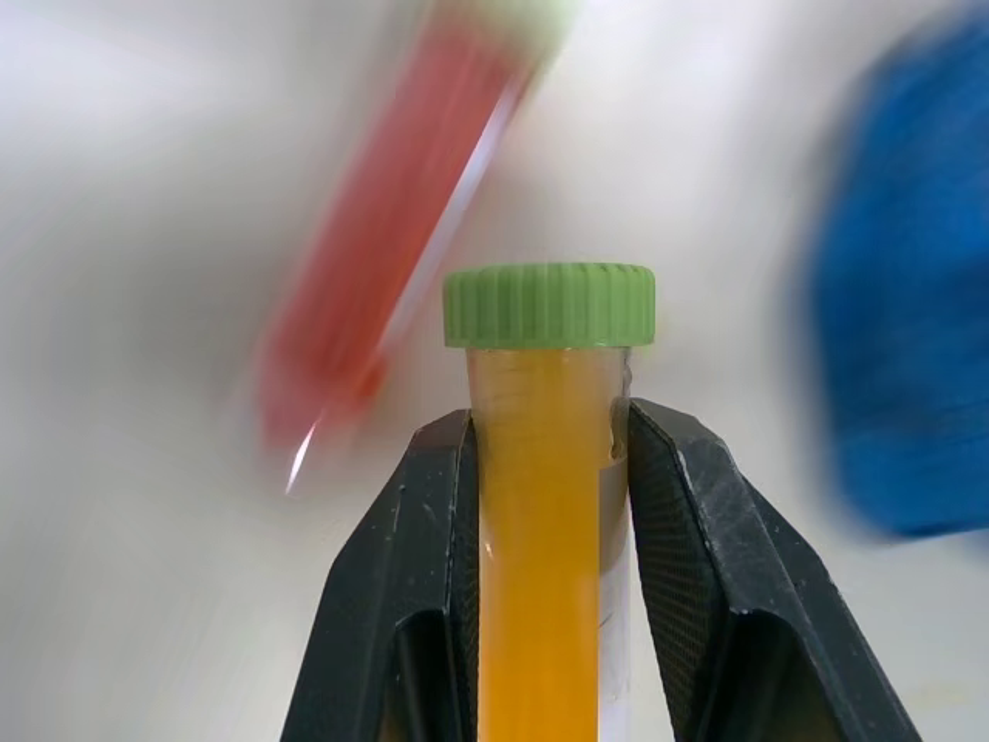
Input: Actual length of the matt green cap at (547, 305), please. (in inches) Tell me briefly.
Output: The physical length of the matt green cap at (547, 305) comes to roughly 1.2 inches.
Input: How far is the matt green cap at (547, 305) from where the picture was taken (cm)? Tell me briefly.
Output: The matt green cap at (547, 305) lies at roughly 8.1 centimeters from the camera.
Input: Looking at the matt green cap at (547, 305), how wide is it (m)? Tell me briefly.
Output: The matt green cap at (547, 305) has a width of 0.011 meters.
